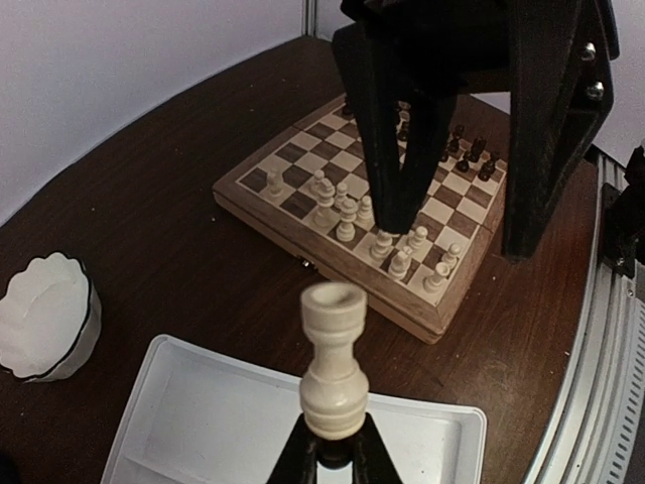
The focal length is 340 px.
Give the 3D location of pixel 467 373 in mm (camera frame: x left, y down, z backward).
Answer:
(-125, 112, -283)

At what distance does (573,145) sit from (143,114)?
0.601 meters

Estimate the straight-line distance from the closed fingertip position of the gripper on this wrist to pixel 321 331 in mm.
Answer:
46

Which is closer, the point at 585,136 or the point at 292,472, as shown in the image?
the point at 292,472

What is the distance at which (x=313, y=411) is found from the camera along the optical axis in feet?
0.238

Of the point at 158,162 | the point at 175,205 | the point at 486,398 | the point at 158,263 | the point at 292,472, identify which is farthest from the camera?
the point at 158,162

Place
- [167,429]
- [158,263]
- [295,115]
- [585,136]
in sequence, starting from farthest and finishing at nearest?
[295,115]
[158,263]
[167,429]
[585,136]

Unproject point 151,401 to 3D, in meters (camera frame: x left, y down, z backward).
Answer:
(0.148, 0.123, -0.234)

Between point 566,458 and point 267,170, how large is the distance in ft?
1.452

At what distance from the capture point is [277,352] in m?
0.288

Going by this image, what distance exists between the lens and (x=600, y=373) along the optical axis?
0.279m

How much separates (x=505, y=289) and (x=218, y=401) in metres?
0.306

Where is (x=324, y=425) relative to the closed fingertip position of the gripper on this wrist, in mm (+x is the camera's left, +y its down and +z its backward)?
(3, -12, 20)

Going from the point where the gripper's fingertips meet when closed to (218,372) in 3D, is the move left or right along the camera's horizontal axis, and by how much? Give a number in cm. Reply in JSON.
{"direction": "left", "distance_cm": 9.9}

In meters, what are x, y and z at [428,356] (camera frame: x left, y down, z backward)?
(-0.089, 0.096, -0.292)

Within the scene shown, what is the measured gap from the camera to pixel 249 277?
32.8 centimetres

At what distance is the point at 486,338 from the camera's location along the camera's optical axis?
0.303 m

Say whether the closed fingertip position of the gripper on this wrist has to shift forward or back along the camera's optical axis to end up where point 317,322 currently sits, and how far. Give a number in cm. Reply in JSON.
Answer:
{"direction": "back", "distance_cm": 2.8}

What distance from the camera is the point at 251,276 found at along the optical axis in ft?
1.080

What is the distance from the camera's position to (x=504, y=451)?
0.240 metres

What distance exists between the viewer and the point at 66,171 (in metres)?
0.408

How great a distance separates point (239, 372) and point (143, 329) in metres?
0.114

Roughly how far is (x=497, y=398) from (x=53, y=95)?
68.5 cm

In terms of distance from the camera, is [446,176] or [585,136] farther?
[446,176]

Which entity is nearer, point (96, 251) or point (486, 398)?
point (486, 398)

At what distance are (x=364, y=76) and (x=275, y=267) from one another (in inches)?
9.82

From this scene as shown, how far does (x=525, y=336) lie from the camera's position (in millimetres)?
305
